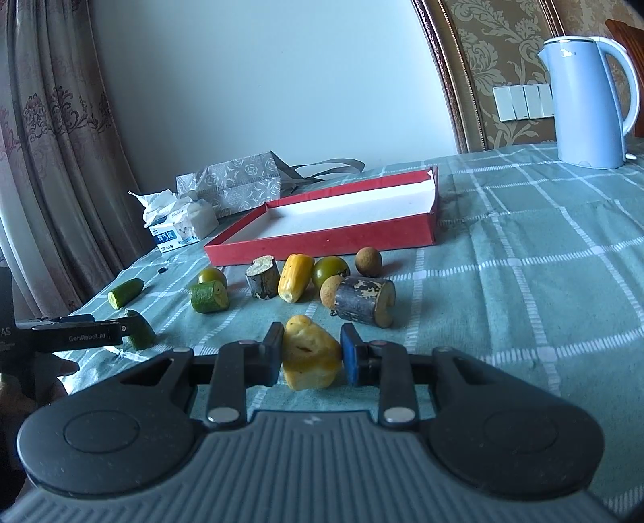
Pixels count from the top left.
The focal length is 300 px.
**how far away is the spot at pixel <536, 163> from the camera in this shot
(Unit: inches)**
15.9 in

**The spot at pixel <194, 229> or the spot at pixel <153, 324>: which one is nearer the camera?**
the spot at pixel <153, 324>

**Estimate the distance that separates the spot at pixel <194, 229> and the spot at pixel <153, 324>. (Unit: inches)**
12.1 in

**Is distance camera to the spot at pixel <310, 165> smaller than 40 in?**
yep

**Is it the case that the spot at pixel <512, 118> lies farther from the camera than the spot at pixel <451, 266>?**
yep

